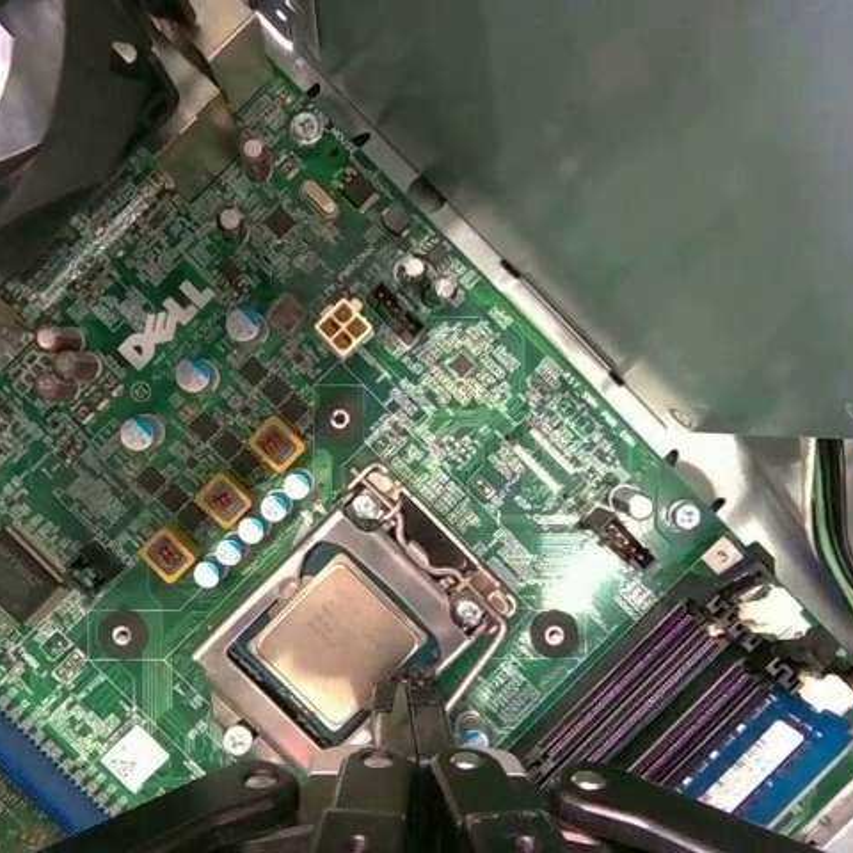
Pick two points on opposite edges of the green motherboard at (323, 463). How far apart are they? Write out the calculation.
Real size ≈ 16.0 cm
Opposite edges: (41, 746), (497, 290)
Size in the image = √((497 − 41)² + (746 − 290)²) = 645 px
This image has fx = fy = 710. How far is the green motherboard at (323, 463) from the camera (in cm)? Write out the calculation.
Distance = focal length × real size / size in the image = 710 × 16.0 / 645 = 17.6 cm
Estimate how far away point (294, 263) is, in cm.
17.2
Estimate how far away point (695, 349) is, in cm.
13.6
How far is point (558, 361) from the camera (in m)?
0.174
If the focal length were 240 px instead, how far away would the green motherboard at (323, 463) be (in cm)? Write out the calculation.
Distance = focal length × real size / size in the image = 240 × 16.0 / 645 = 6.0 cm
